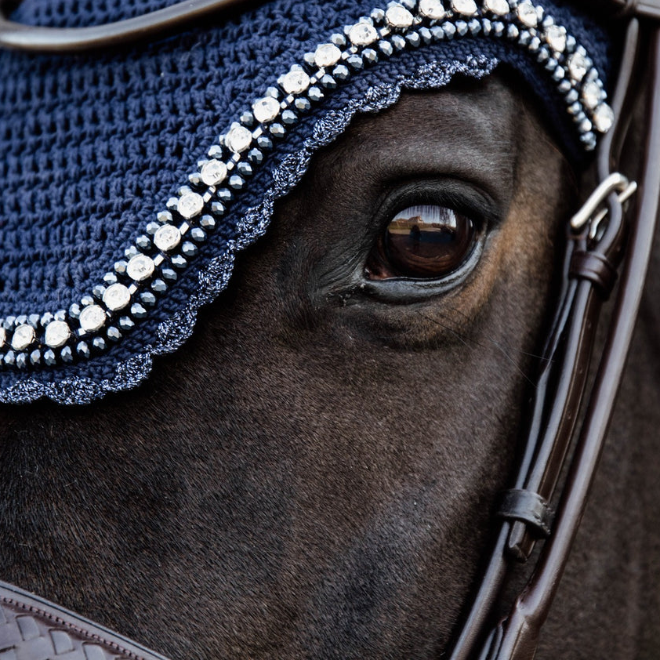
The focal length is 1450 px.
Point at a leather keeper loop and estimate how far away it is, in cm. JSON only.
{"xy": [526, 509], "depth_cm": 45.6}
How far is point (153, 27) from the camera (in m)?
0.465
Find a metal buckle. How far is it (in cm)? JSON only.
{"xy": [596, 201], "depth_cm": 48.4}
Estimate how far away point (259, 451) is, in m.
0.448
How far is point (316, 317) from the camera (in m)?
0.455
